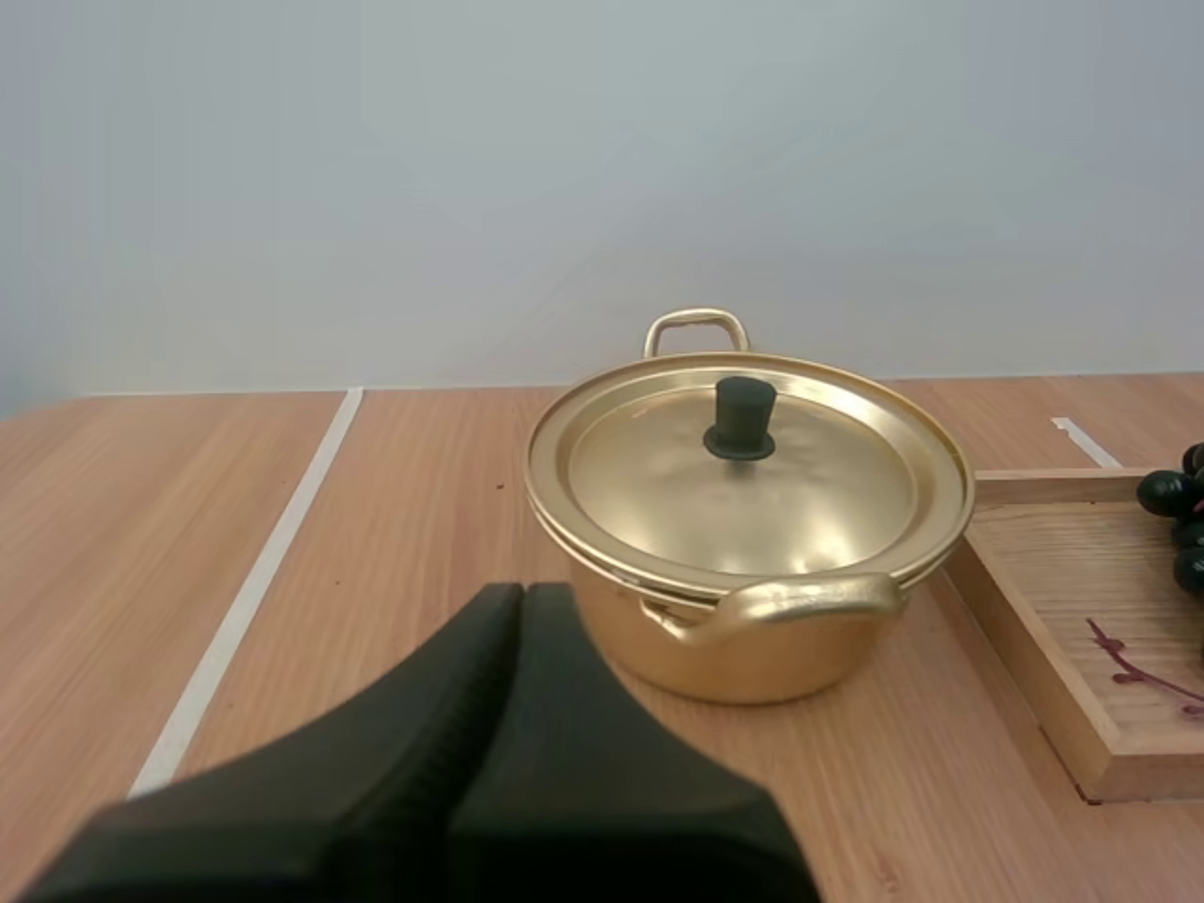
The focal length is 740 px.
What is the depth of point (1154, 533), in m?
0.344
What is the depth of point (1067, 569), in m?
0.324
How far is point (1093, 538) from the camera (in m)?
0.341
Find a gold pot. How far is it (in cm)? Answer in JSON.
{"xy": [753, 546], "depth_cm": 24.5}
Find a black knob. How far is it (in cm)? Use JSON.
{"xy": [738, 416], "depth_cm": 27.0}
